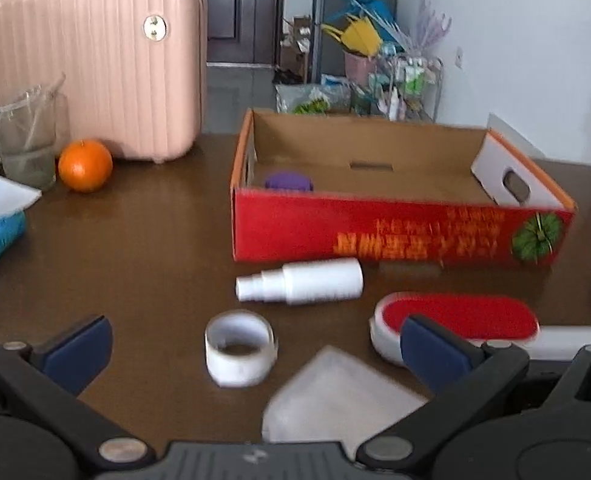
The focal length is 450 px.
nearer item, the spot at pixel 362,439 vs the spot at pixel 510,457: spot at pixel 510,457
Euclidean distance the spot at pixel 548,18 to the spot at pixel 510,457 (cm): 144.1
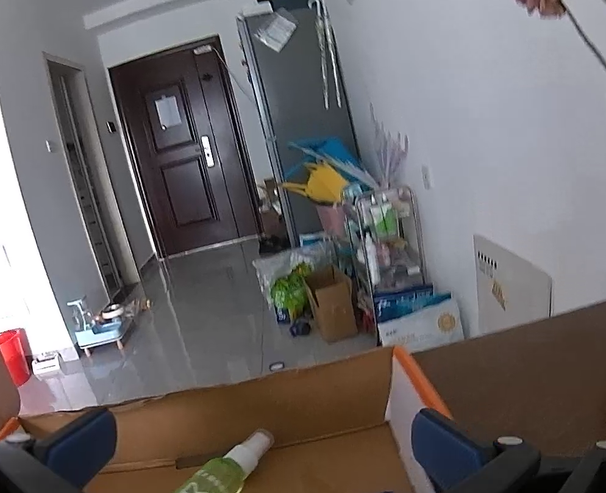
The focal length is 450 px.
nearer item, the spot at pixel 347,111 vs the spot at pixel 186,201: spot at pixel 347,111
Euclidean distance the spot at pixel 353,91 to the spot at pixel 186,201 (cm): 250.3
